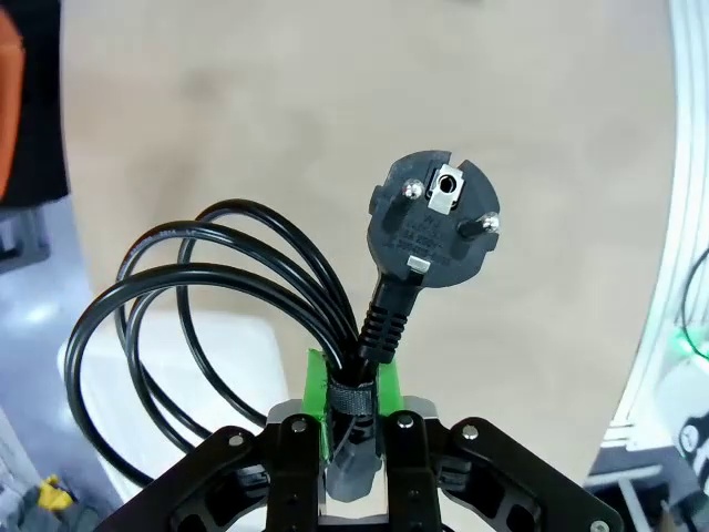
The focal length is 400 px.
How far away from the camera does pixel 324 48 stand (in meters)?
0.28

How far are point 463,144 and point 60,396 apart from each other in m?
2.58

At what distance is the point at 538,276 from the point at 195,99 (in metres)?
0.33

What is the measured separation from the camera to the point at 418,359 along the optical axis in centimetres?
36.5

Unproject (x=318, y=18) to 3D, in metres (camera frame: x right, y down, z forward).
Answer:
(-0.027, -0.200, 0.270)

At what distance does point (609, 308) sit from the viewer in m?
0.32

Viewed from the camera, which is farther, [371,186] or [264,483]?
[371,186]

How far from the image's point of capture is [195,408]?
0.42m

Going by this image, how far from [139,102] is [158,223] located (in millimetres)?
120

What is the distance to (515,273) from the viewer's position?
12.61 inches

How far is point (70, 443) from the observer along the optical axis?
2.04 metres

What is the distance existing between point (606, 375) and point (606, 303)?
83 millimetres

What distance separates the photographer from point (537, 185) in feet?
0.96

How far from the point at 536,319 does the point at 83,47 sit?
523 mm

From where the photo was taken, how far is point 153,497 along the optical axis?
0.07m

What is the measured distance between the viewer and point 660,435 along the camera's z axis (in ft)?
1.61

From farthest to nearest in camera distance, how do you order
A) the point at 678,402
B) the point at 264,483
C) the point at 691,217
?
the point at 678,402
the point at 691,217
the point at 264,483

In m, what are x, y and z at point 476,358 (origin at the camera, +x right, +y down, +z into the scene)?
(0.114, 0.078, 0.355)

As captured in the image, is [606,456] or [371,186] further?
[606,456]

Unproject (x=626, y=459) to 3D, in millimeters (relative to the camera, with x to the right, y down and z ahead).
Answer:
(1240, 844, 1386)

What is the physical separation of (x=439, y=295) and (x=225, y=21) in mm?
298

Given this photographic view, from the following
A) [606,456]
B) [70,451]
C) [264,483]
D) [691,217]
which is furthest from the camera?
[70,451]
